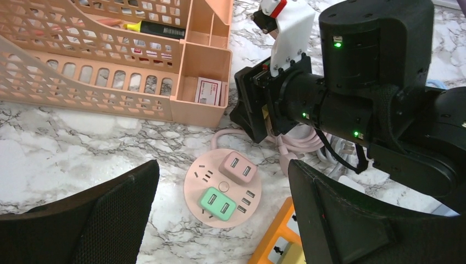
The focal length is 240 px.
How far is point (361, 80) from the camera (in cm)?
18.0
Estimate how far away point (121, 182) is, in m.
0.10
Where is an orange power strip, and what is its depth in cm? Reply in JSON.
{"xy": [280, 237], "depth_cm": 32.3}
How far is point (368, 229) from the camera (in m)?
0.06
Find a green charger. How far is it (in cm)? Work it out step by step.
Position in the image: (216, 203)
Edges: (203, 194), (232, 214)
Size in pixels = √((232 - 203)² + (214 - 194)²) = 35 px
Physical size ≈ 4.1 cm
Distance from the camera = focal length · physical size / size in pixels = 240 · 4.1 / 35 = 28.1 cm
